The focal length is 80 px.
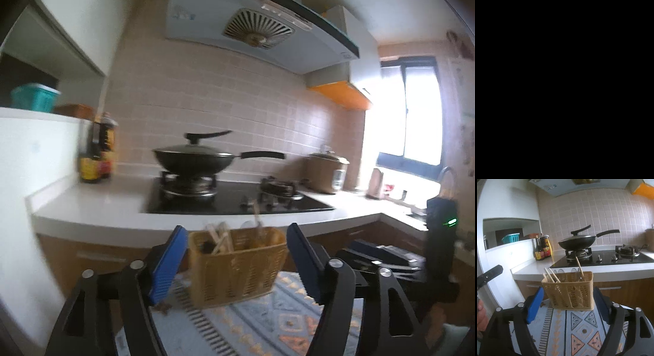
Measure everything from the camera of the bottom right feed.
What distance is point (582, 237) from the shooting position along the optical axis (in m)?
0.511

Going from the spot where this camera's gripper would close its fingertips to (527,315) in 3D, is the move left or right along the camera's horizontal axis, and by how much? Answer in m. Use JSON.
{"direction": "left", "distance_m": 0.044}

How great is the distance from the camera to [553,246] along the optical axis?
1.030 metres

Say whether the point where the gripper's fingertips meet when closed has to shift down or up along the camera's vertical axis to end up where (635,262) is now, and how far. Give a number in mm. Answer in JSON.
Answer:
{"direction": "up", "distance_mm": 66}

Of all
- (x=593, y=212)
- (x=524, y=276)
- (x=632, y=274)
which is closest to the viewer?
(x=632, y=274)

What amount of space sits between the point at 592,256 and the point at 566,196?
2.586 feet

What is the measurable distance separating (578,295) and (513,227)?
3.770ft

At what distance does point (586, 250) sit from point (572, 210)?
528 mm

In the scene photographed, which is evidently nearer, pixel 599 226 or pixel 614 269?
pixel 614 269

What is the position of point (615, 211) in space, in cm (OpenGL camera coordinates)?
(53.5, 61.1, -63.1)

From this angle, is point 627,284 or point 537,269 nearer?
point 627,284

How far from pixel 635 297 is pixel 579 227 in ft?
2.753

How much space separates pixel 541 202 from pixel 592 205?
2.173 ft

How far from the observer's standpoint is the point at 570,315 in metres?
0.293

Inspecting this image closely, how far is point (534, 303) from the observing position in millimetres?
86

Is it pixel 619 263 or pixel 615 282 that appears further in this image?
pixel 619 263

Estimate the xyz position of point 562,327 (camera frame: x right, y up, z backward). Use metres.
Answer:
(-0.015, -0.215, -0.247)

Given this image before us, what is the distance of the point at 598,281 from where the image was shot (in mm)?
372

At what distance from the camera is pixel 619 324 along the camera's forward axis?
0.043 metres

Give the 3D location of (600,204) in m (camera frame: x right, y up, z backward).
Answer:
(0.370, 0.683, -0.662)

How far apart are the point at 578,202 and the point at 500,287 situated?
1.110 m

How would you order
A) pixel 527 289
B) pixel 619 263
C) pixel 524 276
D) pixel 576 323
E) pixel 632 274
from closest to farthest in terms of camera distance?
pixel 576 323 → pixel 632 274 → pixel 619 263 → pixel 524 276 → pixel 527 289

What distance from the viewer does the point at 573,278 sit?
0.330m

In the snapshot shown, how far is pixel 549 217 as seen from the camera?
0.899 m

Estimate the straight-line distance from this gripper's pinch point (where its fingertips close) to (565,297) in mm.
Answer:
180

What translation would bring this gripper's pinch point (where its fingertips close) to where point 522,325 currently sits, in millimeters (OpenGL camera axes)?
(-42, -10, 79)

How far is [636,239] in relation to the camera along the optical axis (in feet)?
2.151
